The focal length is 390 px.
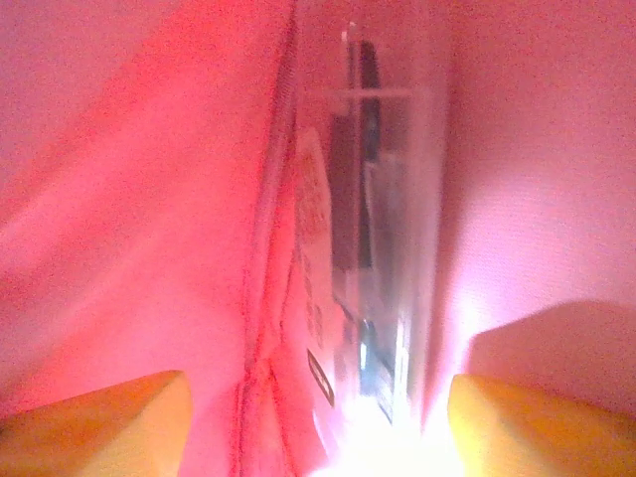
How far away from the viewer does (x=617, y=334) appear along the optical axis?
0.212 feet

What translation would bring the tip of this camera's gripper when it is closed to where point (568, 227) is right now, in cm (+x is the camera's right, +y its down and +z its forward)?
(4.2, -3.8, -2.7)

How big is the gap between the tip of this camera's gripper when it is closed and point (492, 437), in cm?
3.8

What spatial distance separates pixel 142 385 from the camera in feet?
0.270

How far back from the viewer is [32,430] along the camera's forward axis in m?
0.065

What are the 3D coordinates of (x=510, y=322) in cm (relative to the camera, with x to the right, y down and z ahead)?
(3.9, 1.7, 7.9)

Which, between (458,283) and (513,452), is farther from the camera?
(458,283)

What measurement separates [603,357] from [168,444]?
0.086 m

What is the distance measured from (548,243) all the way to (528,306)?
1.4 cm

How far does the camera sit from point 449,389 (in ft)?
0.317

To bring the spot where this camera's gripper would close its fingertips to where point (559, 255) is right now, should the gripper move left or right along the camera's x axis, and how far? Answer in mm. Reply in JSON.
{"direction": "right", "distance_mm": 42}

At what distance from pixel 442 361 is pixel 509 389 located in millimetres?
18

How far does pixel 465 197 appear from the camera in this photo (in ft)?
0.264

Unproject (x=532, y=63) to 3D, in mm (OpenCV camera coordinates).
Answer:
(37, -30, 66)

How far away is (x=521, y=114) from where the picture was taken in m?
0.069

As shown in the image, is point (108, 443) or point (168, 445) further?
point (168, 445)

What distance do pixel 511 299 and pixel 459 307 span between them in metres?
0.012

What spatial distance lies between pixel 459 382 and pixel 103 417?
7.3 centimetres

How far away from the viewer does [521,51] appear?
0.067 metres

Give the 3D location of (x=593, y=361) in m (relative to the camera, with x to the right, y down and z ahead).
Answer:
(0.049, 0.022, 0.068)

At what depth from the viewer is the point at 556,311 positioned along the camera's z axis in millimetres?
71

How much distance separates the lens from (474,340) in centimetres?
8.7
